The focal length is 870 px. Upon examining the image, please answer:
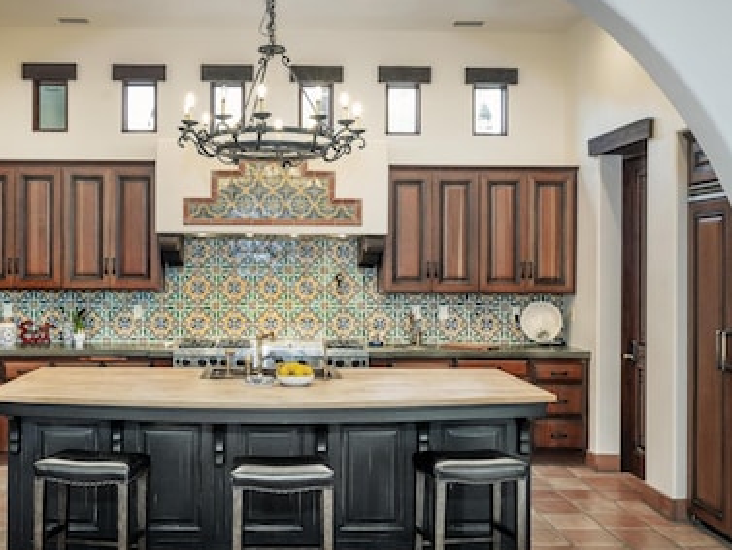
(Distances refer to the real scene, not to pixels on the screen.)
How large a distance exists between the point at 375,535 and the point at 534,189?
12.2ft

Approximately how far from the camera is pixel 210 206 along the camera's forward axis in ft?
22.3

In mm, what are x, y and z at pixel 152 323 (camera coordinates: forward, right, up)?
(7309, -1824, -414)

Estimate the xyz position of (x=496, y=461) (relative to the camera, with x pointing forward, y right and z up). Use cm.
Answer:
(415, 60, -87)

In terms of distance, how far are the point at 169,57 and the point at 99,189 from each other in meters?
1.31

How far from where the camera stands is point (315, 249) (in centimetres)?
755

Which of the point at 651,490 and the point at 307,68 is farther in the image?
the point at 307,68

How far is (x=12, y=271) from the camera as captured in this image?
22.3ft

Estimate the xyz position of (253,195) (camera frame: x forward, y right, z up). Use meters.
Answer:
(6.87, -0.89, 0.63)

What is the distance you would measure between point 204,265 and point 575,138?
3.30m

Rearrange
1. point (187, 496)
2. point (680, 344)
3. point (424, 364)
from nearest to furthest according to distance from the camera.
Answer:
point (187, 496) → point (680, 344) → point (424, 364)

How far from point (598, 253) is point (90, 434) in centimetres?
430

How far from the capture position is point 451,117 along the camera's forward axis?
7654 mm

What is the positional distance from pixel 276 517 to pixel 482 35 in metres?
4.79

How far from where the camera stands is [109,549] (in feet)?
14.3

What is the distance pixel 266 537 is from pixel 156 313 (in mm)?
3286

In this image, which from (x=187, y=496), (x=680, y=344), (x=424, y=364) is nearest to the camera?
(x=187, y=496)

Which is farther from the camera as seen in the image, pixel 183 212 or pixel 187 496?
pixel 183 212

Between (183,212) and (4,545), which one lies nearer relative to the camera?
(4,545)

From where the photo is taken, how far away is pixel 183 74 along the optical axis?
7.29m

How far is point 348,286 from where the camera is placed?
7554 mm

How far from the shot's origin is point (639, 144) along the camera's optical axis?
6.46 metres

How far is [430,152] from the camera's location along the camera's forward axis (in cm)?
761
